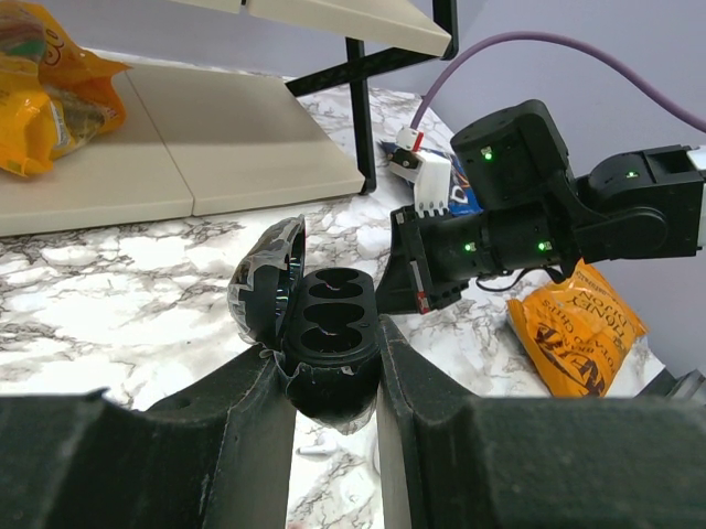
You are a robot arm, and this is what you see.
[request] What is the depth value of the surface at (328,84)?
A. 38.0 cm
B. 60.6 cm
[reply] B
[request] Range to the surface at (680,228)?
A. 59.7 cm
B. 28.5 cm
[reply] B
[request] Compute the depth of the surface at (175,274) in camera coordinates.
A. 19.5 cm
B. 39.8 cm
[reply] B
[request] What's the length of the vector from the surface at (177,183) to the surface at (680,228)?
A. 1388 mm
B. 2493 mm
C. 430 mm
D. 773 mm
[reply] C
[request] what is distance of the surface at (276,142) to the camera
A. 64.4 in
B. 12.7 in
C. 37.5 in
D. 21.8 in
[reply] D
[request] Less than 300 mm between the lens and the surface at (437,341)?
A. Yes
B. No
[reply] B
